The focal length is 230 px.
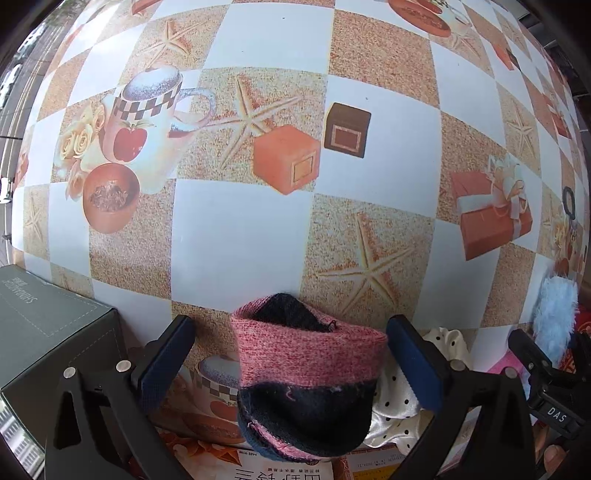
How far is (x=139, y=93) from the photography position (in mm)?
84

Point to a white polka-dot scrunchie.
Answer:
[399,403]

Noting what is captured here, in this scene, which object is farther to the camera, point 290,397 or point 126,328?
point 126,328

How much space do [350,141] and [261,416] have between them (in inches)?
4.71

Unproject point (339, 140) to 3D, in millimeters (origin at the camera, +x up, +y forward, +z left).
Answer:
(50, 92, -22)

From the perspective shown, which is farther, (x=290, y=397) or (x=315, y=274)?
(x=315, y=274)

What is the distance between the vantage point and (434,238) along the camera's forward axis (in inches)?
3.93

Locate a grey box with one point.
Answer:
(48, 332)

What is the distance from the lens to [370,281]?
10.4 cm

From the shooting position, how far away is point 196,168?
94mm

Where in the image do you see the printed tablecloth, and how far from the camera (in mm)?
(236, 240), 100 mm

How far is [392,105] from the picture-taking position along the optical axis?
3.44 inches

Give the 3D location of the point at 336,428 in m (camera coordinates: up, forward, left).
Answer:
(-0.067, 0.066, -0.018)

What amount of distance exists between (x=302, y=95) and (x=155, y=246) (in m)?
0.103

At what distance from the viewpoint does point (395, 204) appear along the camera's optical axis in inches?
3.82

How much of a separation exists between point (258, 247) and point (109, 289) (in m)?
0.099

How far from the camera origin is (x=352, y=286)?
104 mm

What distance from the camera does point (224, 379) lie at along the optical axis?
0.115m

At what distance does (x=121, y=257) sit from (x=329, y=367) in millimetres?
118
